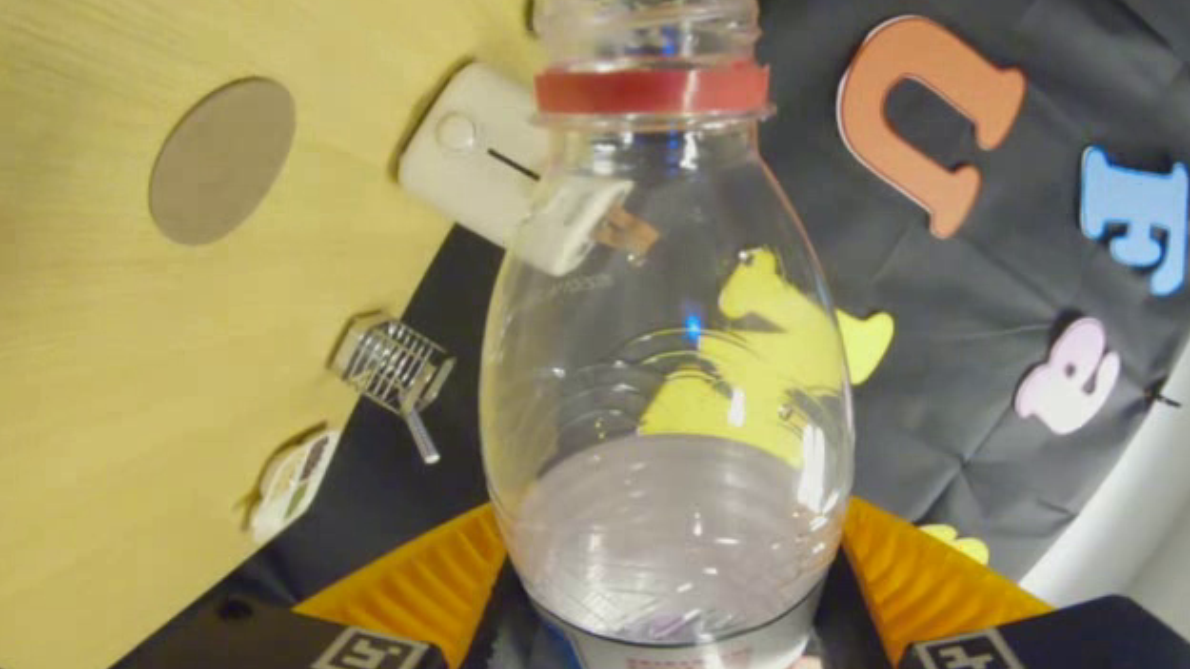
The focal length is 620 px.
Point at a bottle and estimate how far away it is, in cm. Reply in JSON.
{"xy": [665, 363], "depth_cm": 8.2}
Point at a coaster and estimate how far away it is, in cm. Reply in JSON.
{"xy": [221, 159], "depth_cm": 26.3}
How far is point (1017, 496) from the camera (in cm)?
105.2
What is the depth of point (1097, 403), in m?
1.06
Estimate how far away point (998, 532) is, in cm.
105.6
